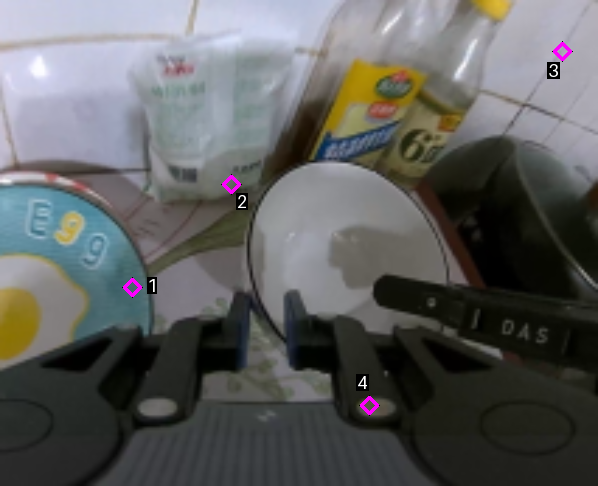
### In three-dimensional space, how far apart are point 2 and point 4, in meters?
roughly 0.265 metres

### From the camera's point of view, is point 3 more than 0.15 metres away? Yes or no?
yes

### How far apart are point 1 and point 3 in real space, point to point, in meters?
roughly 0.567 metres

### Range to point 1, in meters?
roughly 0.211 metres

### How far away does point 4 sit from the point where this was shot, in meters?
roughly 0.064 metres

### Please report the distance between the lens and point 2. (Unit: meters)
roughly 0.307 metres

